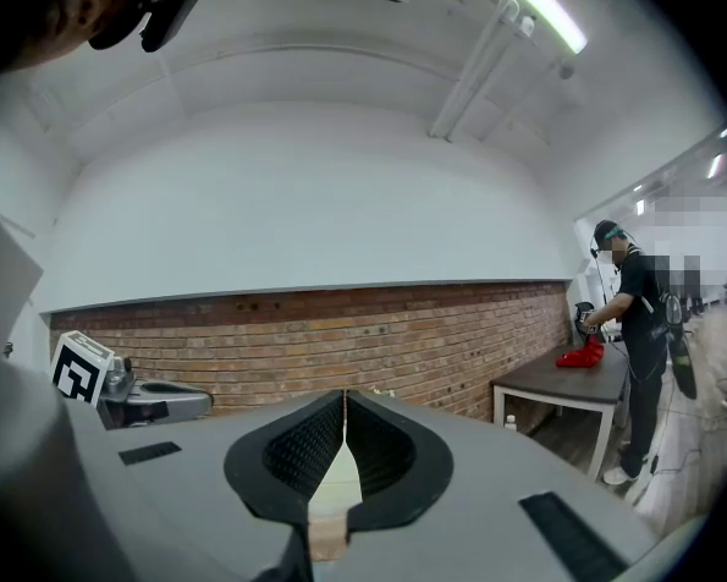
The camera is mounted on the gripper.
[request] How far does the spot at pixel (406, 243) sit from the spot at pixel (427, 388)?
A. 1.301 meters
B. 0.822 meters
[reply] B.
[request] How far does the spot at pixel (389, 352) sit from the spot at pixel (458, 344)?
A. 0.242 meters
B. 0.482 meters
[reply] B.
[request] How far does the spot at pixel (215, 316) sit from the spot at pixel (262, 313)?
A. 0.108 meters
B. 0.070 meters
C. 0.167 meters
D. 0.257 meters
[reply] D.
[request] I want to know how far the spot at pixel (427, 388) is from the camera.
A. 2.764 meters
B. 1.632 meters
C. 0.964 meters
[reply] C.
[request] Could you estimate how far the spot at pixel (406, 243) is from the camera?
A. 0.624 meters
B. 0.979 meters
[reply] B.
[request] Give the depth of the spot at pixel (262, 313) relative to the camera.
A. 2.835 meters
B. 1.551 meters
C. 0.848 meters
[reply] C.
